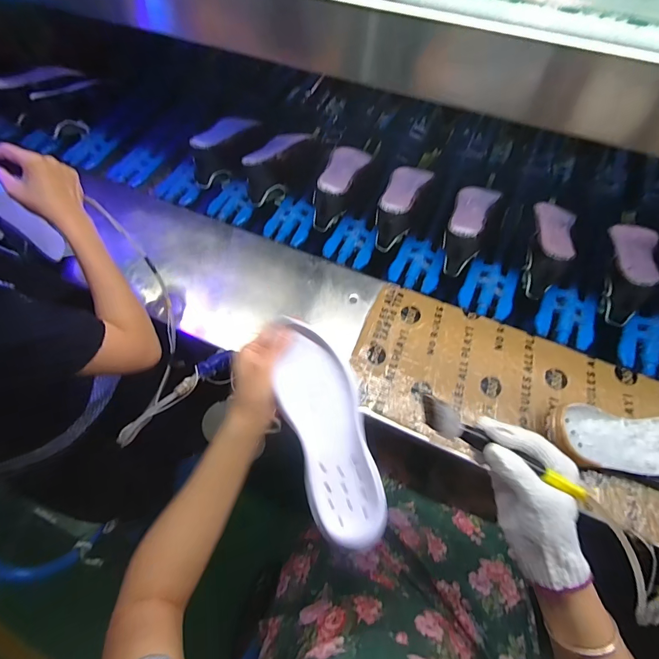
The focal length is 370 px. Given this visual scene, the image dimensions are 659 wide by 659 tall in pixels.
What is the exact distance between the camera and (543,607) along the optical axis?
0.358 m

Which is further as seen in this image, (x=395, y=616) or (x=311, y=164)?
(x=311, y=164)

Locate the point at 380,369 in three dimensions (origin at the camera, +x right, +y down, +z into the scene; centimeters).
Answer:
(8.2, 6.5, 59.2)

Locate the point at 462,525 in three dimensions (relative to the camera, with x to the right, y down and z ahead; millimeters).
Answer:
(226, 334, 627)

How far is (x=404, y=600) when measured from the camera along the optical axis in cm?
47.7

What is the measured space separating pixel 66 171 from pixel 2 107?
66.3cm

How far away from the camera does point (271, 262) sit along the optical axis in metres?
0.701

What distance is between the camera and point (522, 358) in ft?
1.935

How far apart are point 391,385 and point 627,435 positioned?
1.061ft

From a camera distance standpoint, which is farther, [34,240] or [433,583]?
[34,240]

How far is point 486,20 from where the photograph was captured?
351 mm

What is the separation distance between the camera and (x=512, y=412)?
1.816 feet

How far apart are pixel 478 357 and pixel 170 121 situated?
0.983 m

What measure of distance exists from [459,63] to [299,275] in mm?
475

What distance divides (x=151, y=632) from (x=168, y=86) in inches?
43.86

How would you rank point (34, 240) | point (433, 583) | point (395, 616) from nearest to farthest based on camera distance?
point (395, 616) < point (433, 583) < point (34, 240)

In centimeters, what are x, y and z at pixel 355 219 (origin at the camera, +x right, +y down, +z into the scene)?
(5.4, -22.9, 76.6)

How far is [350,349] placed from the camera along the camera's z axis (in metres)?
0.613

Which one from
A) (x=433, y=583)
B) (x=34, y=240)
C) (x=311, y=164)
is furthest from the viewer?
(x=311, y=164)

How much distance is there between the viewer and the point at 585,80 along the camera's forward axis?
1.876 ft

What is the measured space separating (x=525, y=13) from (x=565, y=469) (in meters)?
0.428

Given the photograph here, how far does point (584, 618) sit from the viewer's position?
0.332 m

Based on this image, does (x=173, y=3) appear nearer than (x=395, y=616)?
No
